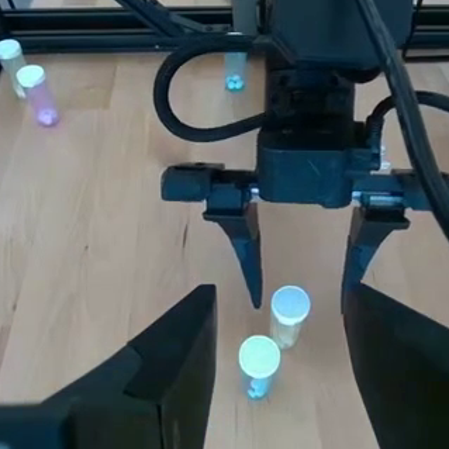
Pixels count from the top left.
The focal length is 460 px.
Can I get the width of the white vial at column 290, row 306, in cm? 2.4 centimeters
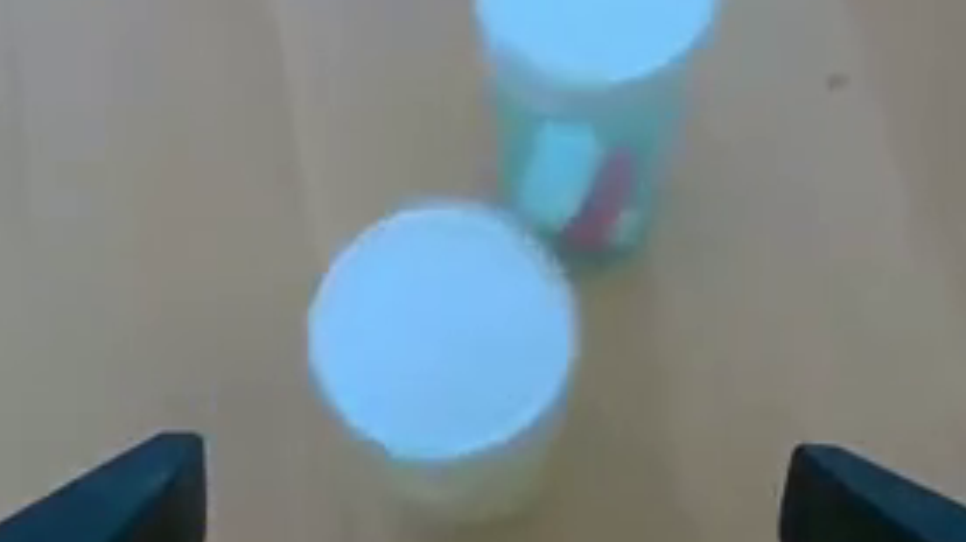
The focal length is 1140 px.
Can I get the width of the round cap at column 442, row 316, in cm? 2.7 centimeters
